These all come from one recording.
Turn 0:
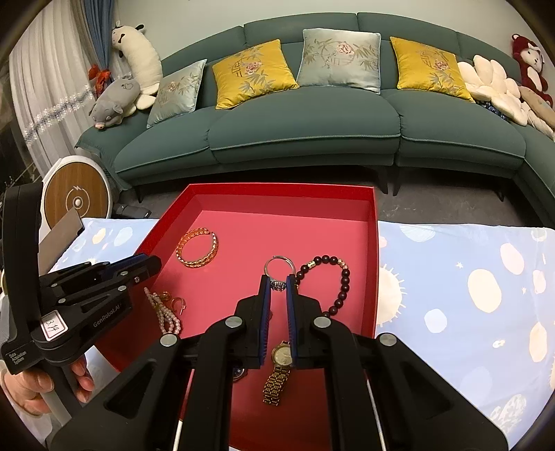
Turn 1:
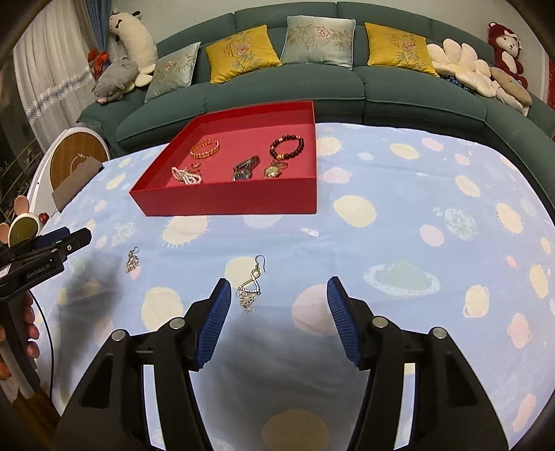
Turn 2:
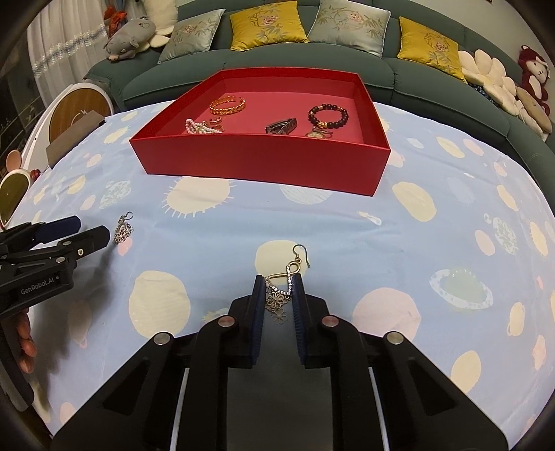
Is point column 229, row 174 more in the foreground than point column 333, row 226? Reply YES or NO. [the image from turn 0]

NO

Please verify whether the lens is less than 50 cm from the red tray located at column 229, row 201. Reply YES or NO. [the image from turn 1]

YES

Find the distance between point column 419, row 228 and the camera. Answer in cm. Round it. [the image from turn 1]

19 cm

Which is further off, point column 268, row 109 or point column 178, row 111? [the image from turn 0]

point column 178, row 111

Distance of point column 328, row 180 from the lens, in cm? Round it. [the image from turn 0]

97 cm

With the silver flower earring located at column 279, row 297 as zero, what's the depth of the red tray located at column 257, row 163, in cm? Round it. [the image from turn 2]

4 cm

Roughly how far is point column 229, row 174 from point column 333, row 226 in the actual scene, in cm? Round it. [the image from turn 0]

106 cm

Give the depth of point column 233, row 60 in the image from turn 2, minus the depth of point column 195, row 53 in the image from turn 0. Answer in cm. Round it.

-31 cm

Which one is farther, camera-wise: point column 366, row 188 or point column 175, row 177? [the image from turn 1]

point column 175, row 177

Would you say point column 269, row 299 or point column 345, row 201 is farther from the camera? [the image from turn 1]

point column 345, row 201

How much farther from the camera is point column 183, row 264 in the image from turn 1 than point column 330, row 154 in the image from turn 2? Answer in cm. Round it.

6 cm

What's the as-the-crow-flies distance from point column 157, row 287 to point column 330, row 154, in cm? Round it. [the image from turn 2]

16 cm

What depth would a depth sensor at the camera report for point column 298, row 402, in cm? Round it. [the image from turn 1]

11 cm

